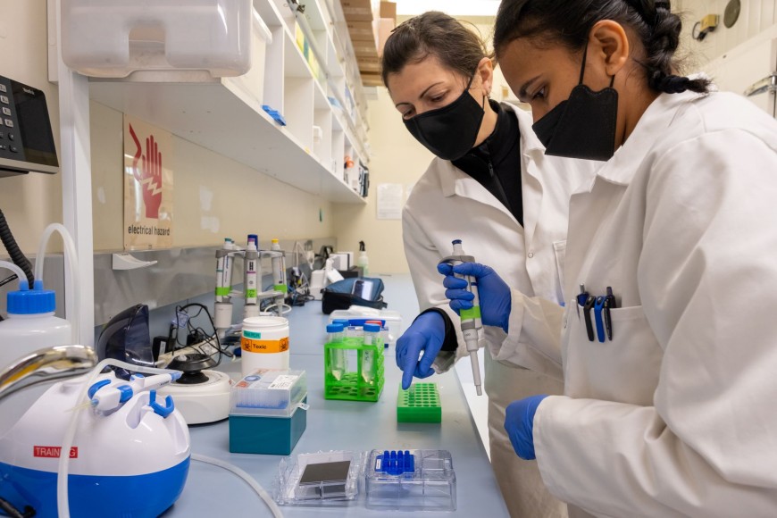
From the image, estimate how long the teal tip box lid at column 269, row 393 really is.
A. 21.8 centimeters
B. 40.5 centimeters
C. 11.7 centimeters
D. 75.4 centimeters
C. 11.7 centimeters
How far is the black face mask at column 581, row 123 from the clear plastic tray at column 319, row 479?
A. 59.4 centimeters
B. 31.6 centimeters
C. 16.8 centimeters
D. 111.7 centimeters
A. 59.4 centimeters
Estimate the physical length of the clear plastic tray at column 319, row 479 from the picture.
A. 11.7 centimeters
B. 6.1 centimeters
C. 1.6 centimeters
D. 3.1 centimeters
A. 11.7 centimeters
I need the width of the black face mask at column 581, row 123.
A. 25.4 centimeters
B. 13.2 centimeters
B. 13.2 centimeters
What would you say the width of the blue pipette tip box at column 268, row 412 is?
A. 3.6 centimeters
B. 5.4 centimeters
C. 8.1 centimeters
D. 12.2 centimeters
D. 12.2 centimeters
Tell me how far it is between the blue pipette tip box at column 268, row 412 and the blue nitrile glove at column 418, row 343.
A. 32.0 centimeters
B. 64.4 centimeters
A. 32.0 centimeters
